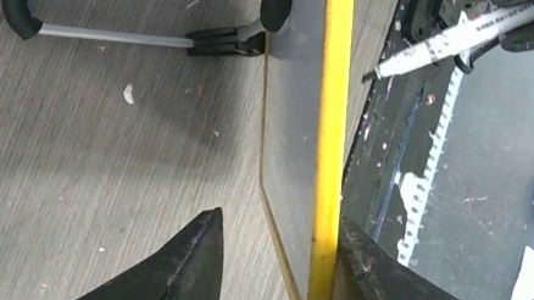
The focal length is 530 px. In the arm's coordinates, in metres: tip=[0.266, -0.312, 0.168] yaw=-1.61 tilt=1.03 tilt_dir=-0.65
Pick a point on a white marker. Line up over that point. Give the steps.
White marker: at (467, 34)
Where the gripper would land: (63, 174)
Offset right in the picture ≈ 0.085 m
Offset up in the picture ≈ 0.059 m
Picture right, in the arm's axes = (cos(yaw), sin(yaw)) = (cos(-1.61), sin(-1.61)) = (-0.039, -0.999)
Picture up, in the arm's axes = (-sin(yaw), cos(yaw)) = (0.999, -0.039)
Move = offset right × picture right + offset up × picture up = 0.085 × (-0.039, -0.999) + 0.059 × (0.999, -0.039) = (0.056, -0.087) m
Target = tip + move = (0.266, -0.312) + (0.056, -0.087) = (0.322, -0.399) m
Distance to move = √(0.056² + (-0.087)²) = 0.103 m
Lined up to begin with (within 0.02 m)? 0.103 ≥ 0.02, so no
